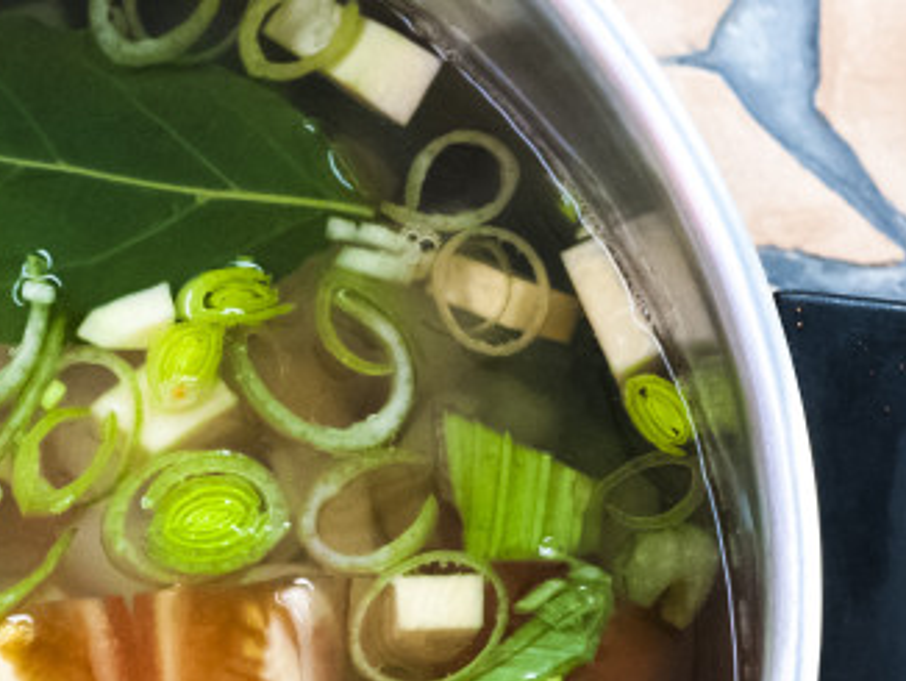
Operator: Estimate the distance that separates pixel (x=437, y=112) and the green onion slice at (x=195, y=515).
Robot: 6.1cm
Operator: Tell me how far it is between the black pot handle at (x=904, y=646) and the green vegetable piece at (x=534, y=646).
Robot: 4.7cm
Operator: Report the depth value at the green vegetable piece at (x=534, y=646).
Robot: 32.2cm
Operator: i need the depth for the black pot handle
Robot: 30.1cm
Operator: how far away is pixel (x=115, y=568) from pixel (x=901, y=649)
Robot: 9.7cm
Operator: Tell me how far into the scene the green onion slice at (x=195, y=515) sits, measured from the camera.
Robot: 32.1cm
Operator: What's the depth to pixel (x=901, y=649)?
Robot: 30.1cm
